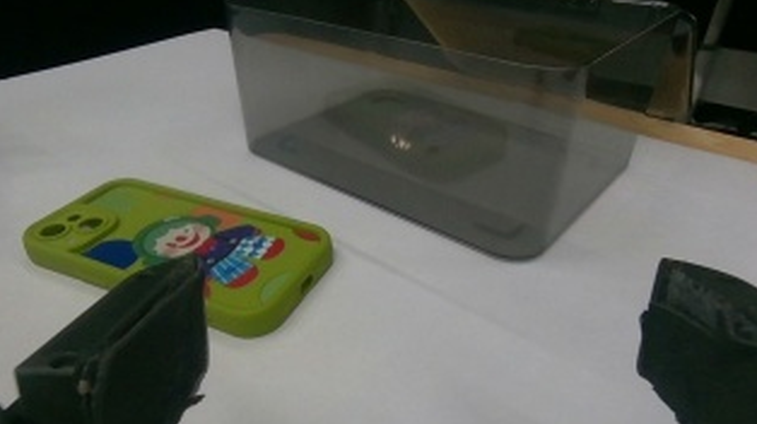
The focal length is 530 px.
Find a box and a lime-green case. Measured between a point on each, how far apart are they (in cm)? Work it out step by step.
Box: pixel (437, 83), depth: about 24.2 cm
Lime-green case: pixel (136, 225), depth: about 27.8 cm
Gap across the image: about 16.8 cm
Depth gap = 27.8 - 24.2 = 3.6 cm
Total distance = sqrt(gap across the image^2 + depth gap^2) = sqrt(16.8^2 + 3.6^2) = 17.2 cm
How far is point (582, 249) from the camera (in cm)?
27.6
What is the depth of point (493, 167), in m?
0.245
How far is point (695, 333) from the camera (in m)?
0.078
